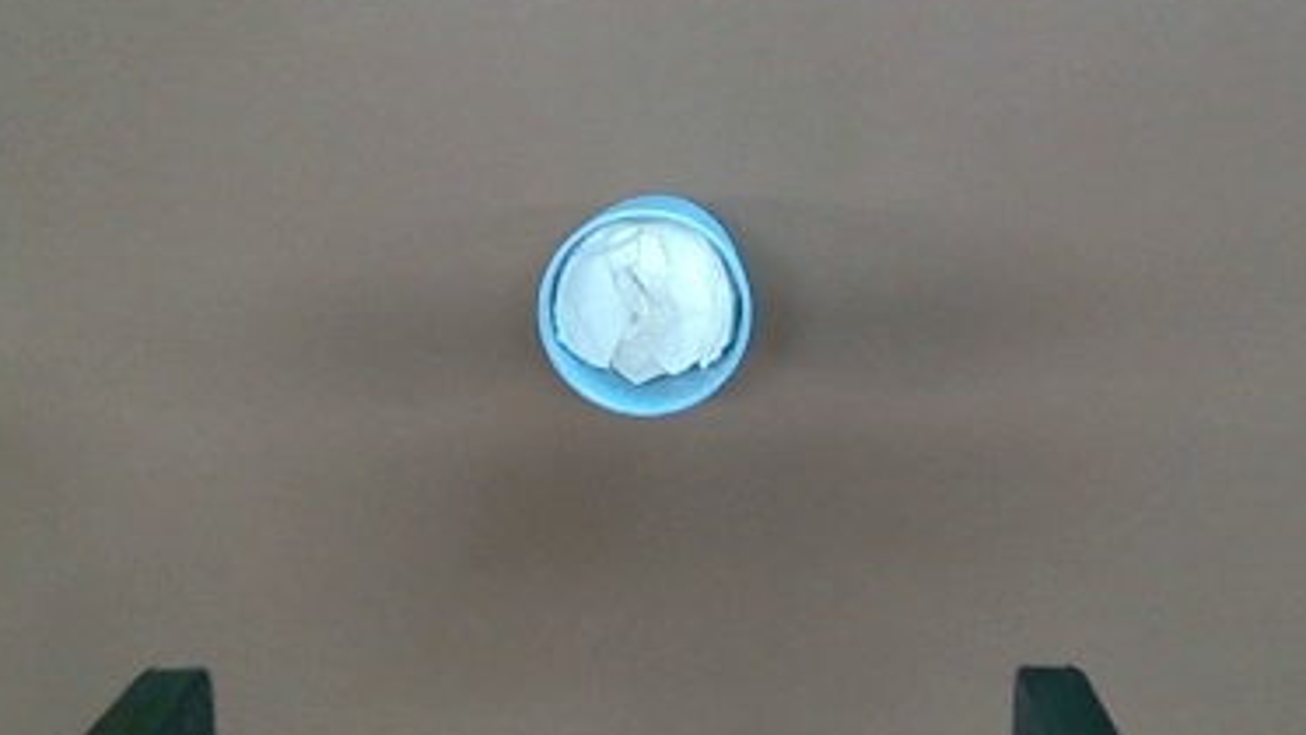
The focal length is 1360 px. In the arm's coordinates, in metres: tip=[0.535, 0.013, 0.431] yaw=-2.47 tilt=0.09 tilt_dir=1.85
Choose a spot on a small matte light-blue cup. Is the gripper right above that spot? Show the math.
Small matte light-blue cup: pixel (667, 397)
Spot straight below the gripper: (715, 159)
Gap right in the picture ≈ -0.016 m
Gap up in the picture ≈ -0.077 m
Picture right, in the arm's axes = (cos(yaw), sin(yaw)) = (cos(-2.47), sin(-2.47)) = (-0.783, -0.622)
Picture up, in the arm's axes = (-sin(yaw), cos(yaw)) = (0.622, -0.783)
Move = gap right · picture right + gap up · picture up = -0.016 · (-0.783, -0.622) + (-0.077) · (0.622, -0.783) = (-0.035, 0.070) m
Goal = tip + move = (0.535, 0.013) + (-0.035, 0.070) = (0.500, 0.083) m
Length of the move = √((-0.035)² + 0.070²) = 0.078 m
Lined up (within 0.02 m)? 0.078 ≥ 0.02, so no
